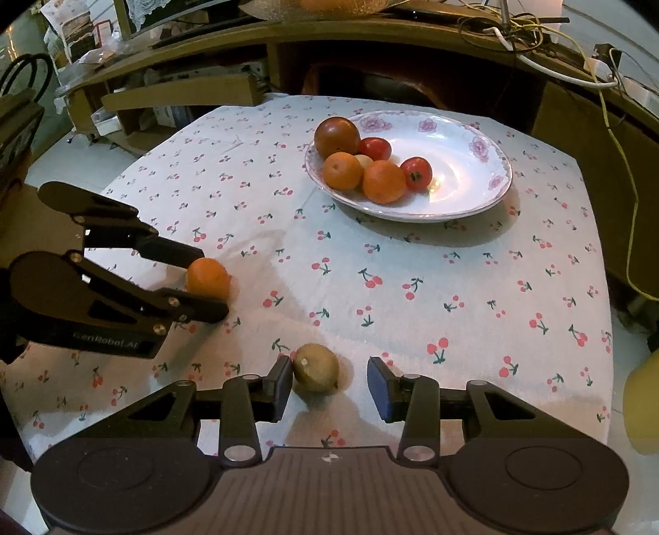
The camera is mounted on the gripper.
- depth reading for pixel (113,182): 13.2 inches
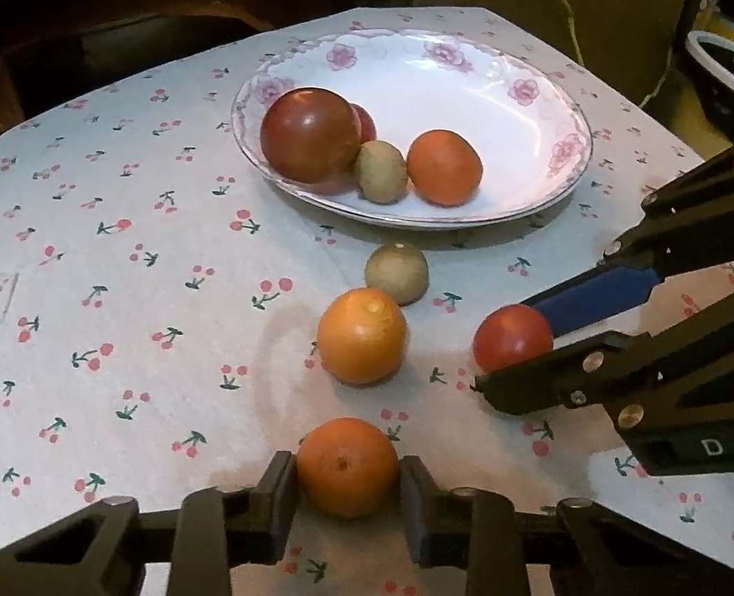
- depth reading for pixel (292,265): 8.8 inches
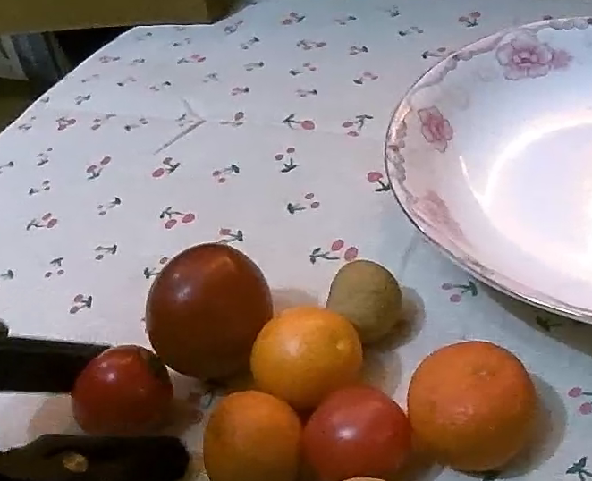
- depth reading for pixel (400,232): 9.8 inches
